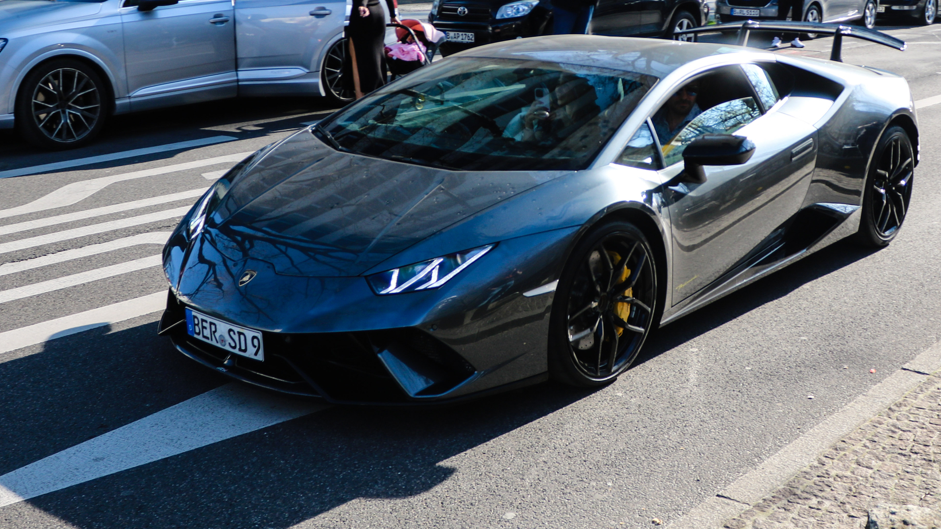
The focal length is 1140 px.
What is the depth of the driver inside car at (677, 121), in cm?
523.0
